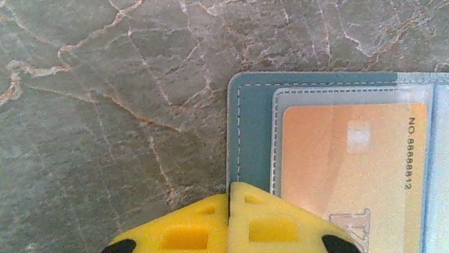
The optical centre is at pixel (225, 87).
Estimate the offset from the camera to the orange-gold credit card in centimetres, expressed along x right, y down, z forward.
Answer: (4.3, 2.3, 10.2)
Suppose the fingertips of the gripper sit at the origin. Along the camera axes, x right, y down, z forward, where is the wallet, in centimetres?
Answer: (5.0, -1.3, 1.1)
